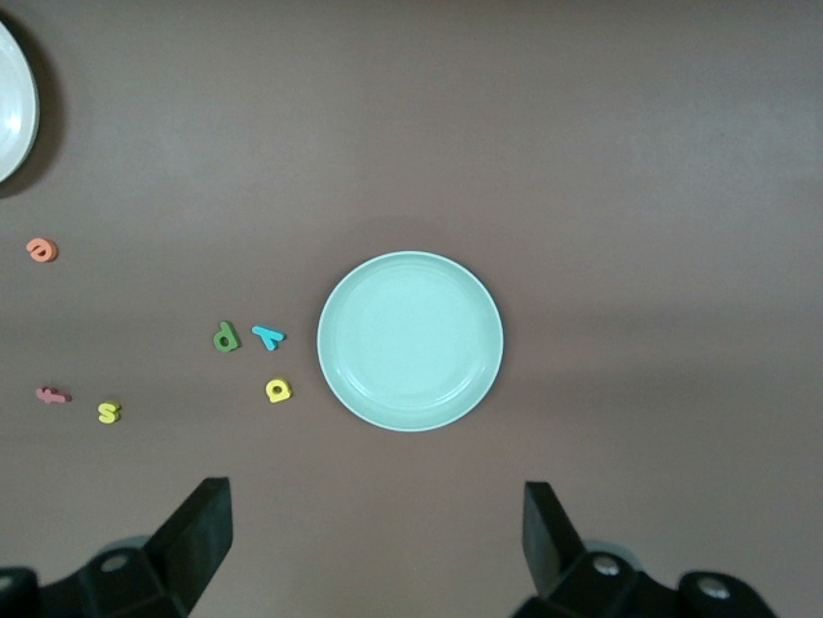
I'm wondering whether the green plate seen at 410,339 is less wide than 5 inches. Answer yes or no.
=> No.
